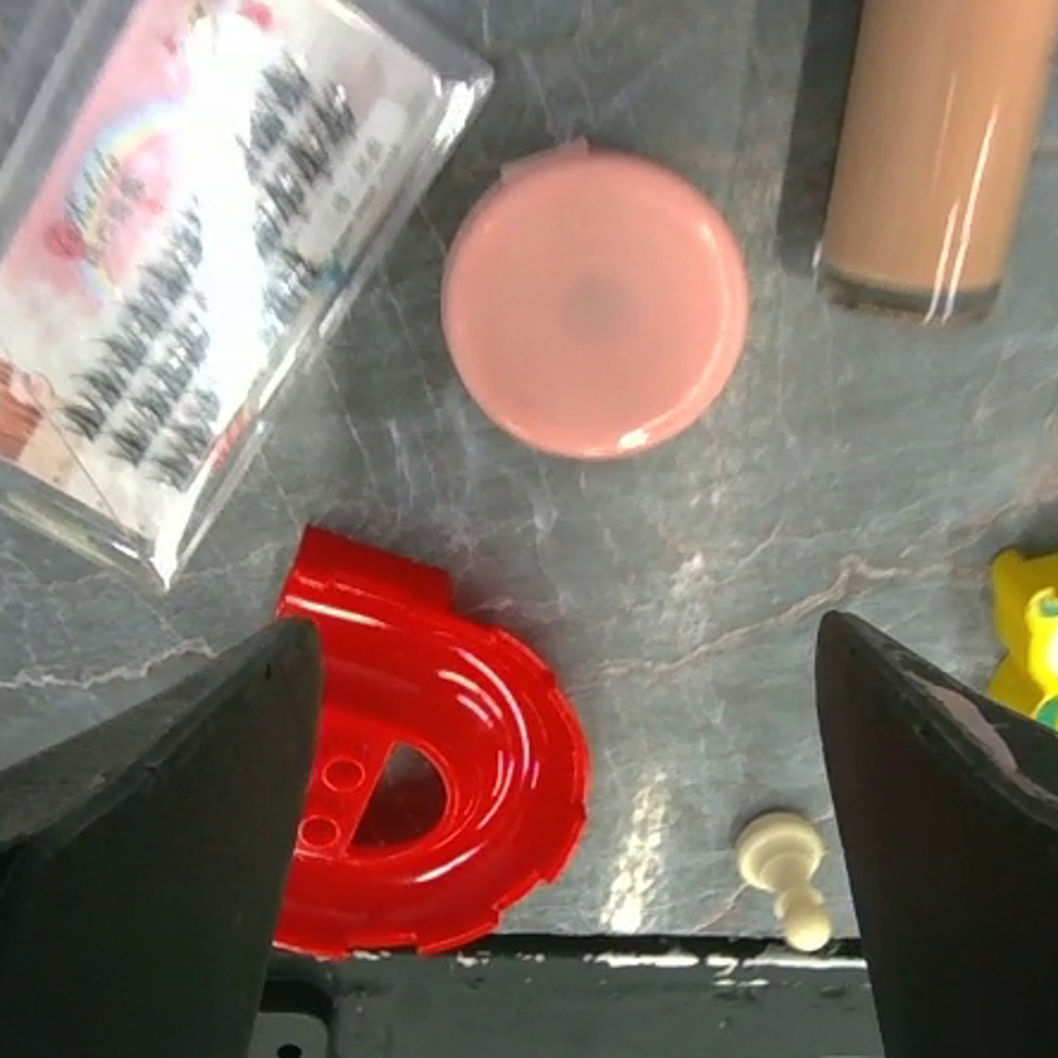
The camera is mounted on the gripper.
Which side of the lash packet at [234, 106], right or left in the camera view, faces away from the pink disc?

left

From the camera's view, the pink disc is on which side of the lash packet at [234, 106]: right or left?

right

